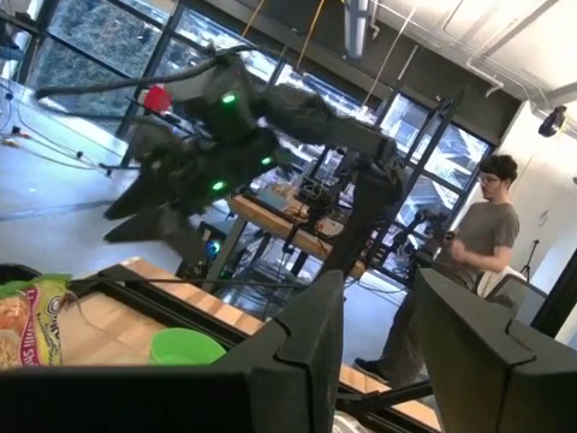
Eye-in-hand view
> Please tell me the depth of the small food packet as seen from the camera. Spell it out.
Thirty-eight centimetres
> Before grasping the small food packet, what lateral and vertical alignment move is needed? Spell it out.
Left: thirty-four centimetres, down: eighteen centimetres
